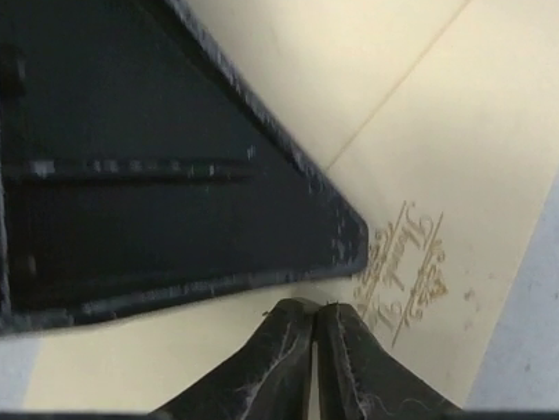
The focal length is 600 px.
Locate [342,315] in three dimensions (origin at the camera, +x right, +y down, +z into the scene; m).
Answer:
(0.014, 0.023, 0.129)

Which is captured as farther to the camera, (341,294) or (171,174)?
(341,294)

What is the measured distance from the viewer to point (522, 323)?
5.72 inches

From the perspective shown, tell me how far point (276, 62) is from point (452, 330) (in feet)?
0.26

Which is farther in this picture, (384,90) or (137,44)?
(384,90)

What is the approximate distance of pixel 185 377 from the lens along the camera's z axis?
0.16 m

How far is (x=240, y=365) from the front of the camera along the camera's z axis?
98 millimetres

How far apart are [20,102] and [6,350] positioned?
9.6cm

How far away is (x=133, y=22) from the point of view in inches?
4.00

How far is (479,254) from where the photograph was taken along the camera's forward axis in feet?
0.48

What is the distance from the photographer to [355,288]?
148 mm

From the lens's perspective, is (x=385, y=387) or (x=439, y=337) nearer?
(x=385, y=387)

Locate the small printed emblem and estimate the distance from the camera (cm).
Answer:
(407, 275), 14.7 cm

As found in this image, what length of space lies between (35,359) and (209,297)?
0.257ft

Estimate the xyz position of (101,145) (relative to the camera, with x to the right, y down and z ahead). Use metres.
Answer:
(-0.028, -0.010, 0.099)

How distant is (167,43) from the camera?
0.346 ft

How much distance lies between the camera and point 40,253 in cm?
9.3

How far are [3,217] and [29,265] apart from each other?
0.01 m
